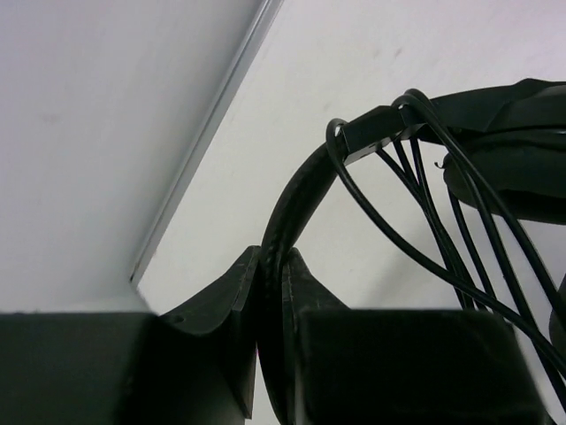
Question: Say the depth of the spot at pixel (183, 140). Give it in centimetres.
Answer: around 61.1 centimetres

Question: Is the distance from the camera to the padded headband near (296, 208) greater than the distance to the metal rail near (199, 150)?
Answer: no

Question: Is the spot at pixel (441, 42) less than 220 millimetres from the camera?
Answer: no

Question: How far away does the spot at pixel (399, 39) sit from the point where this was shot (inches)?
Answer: around 16.0 inches

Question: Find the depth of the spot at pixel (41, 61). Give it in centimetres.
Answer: around 41.4 centimetres

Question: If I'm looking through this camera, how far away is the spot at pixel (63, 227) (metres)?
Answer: around 0.558 metres

